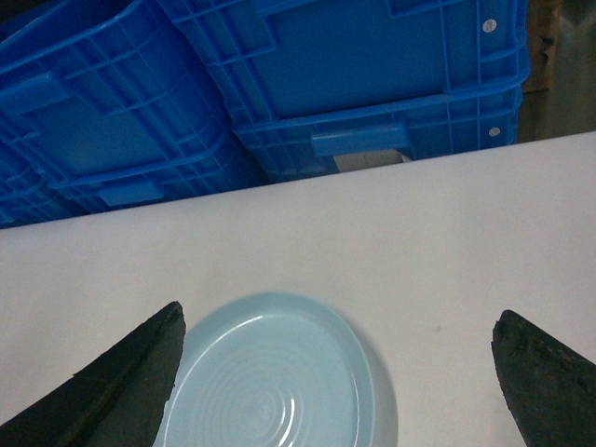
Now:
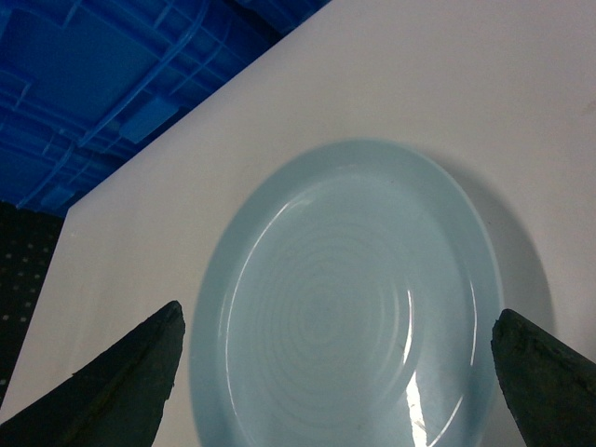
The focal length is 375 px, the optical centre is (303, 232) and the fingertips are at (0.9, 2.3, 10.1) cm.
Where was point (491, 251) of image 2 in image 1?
[373, 401]
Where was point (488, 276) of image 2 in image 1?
[368, 416]
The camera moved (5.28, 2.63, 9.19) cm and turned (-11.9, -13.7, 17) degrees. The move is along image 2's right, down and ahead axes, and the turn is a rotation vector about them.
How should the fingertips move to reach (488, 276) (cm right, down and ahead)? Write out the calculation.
Match in image 1: (368, 416)
Lens distortion: small, but there's too little parallax to triangulate reliably
Estimated depth ≈ 13.7 cm
Right of the camera = (x − centre x) × depth ÷ focal length = (488 − 303) × 13.7 ÷ 375 = 6.8 cm
Down from the camera = (y − centre y) × depth ÷ focal length = (276 − 232) × 13.7 ÷ 375 = 1.6 cm
Offset = (right, down, depth) − fingertips = (6.8, 1.6, 13.7) − (0.9, 2.3, 10.1) = (5.9, -0.7, 3.6) cm
Is that point where the fingertips would close? no
